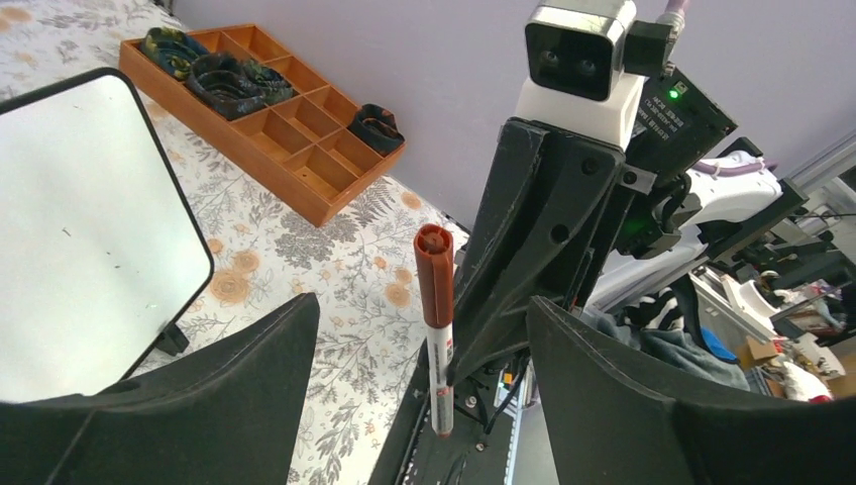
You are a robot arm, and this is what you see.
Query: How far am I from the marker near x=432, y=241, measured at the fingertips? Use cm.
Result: 2.5 cm
